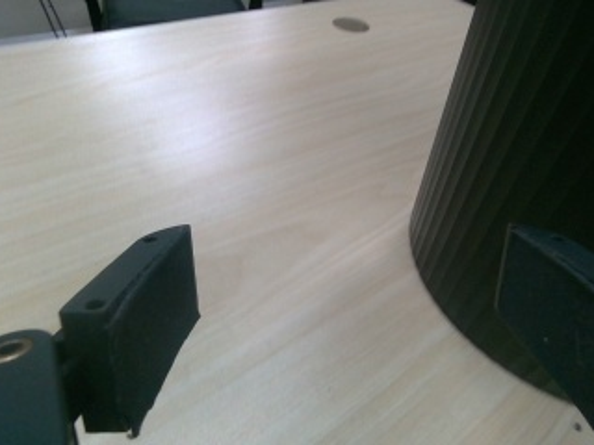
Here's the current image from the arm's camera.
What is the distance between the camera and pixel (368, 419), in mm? 185 mm
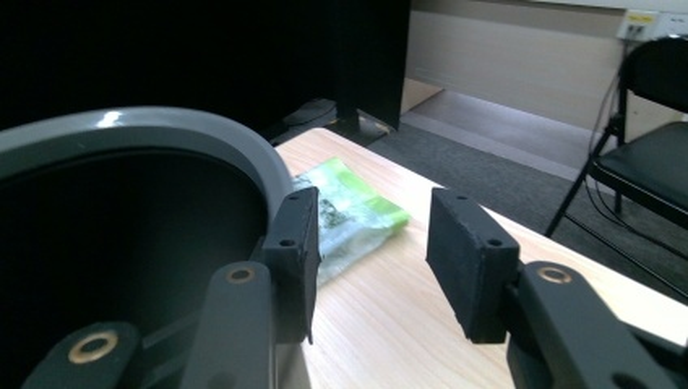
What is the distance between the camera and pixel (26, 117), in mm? 1050 mm
